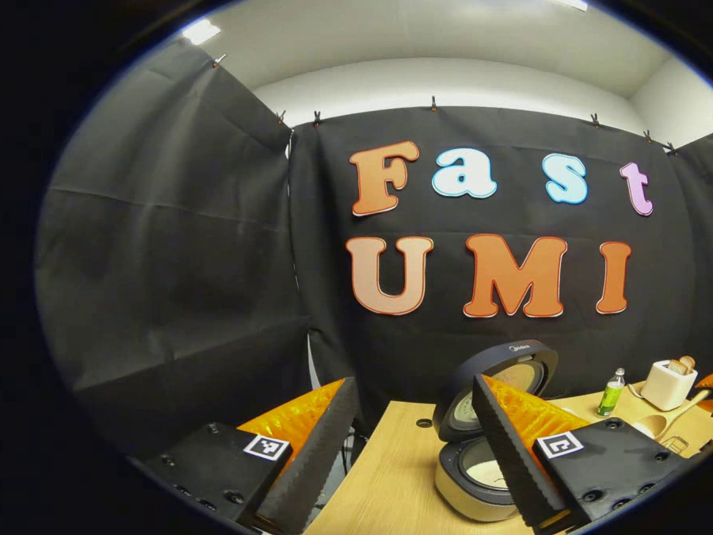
### does the camera sit more than 40 centimeters from the spot at (505, 226)
A. Yes B. No
A

### So how far away from us is the spot at (568, 322) in this picture?
A. 124.4 centimeters B. 65.5 centimeters
B

### How far are the spot at (568, 322) and the spot at (587, 330) from each other?
A. 5.5 centimeters B. 39.3 centimeters C. 20.4 centimeters D. 10.6 centimeters
D

### what's the gap in depth from the spot at (229, 135) to the spot at (388, 93)
A. 28.8 centimeters B. 61.4 centimeters C. 13.5 centimeters D. 6.3 centimeters
A

### Where along the depth axis is the spot at (288, 326), counting from the camera?
A. 63.1 centimeters B. 92.6 centimeters C. 43.0 centimeters D. 135.9 centimeters
B

### Please tell me the depth of the spot at (587, 330) as seen from the camera.
A. 61.7 centimeters B. 163.9 centimeters C. 100.6 centimeters
A

### Quick check: how far is the spot at (505, 226) from the spot at (288, 326)?
A. 398.1 centimeters B. 837.5 centimeters C. 89.9 centimeters D. 189.2 centimeters
C

